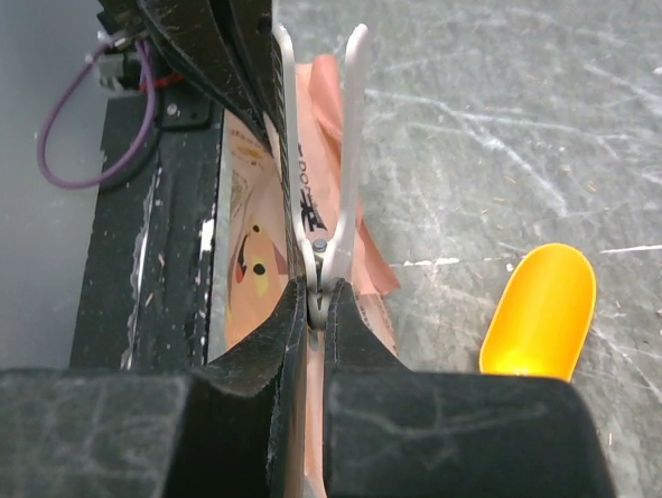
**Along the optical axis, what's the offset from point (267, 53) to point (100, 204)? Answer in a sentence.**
Compared with point (267, 53), point (100, 204) is farther from the lens by 22.9 cm.

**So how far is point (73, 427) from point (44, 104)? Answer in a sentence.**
The estimated distance from point (44, 104) to point (73, 427) is 56.1 cm.

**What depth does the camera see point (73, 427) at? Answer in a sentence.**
In this image, the depth of point (73, 427) is roughly 3.2 cm.

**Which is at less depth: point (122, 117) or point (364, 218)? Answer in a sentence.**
Looking at point (122, 117) and point (364, 218), the camera sits closer to point (364, 218).

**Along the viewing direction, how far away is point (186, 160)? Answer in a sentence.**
From the look of it, point (186, 160) is 43.3 cm from the camera.

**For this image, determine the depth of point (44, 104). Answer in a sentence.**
Point (44, 104) sits 47.7 cm from the camera.

